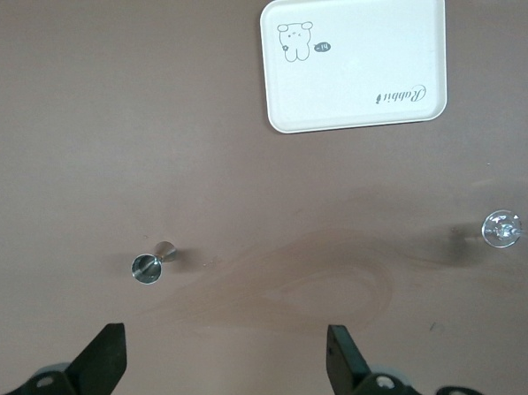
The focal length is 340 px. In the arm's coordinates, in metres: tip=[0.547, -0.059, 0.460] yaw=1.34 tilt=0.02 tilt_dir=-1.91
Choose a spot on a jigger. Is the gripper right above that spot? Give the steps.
Jigger: pixel (145, 267)
Spot straight below the gripper: (248, 228)
Offset right in the picture ≈ -0.159 m
Offset up in the picture ≈ -0.047 m
Picture right, in the arm's axes = (cos(yaw), sin(yaw)) = (cos(1.34), sin(1.34)) = (0.229, 0.973)
Picture up, in the arm's axes = (-sin(yaw), cos(yaw)) = (-0.973, 0.229)
Move = offset right × picture right + offset up × picture up = -0.159 × (0.229, 0.973) + (-0.047) × (-0.973, 0.229) = (0.009, -0.165) m
New position = tip + move = (0.547, -0.059) + (0.009, -0.165) = (0.556, -0.224) m
Distance to move = √(0.009² + (-0.165)²) = 0.165 m
Lined up (within 0.02 m)? 0.165 ≥ 0.02, so no
